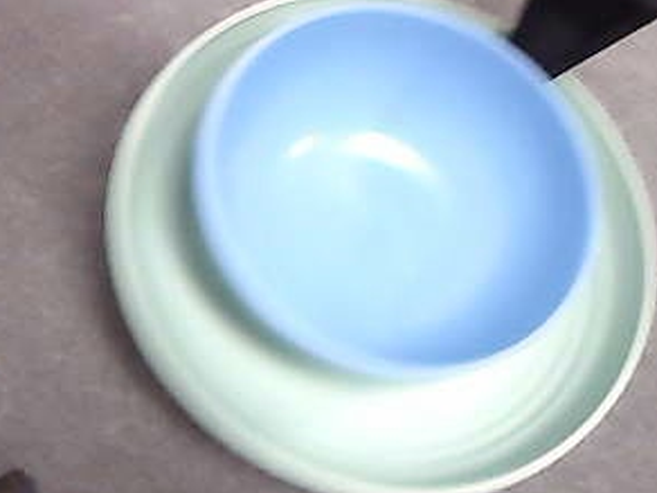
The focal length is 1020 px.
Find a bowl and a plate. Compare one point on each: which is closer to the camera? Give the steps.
Bowl: at (394, 178), depth ~ 41.9 cm
Plate: at (455, 437), depth ~ 37.2 cm
Compare the depths: 37.2 < 41.9
Closer: plate
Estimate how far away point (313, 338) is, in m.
0.346
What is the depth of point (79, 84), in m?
0.468
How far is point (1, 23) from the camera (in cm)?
48.1
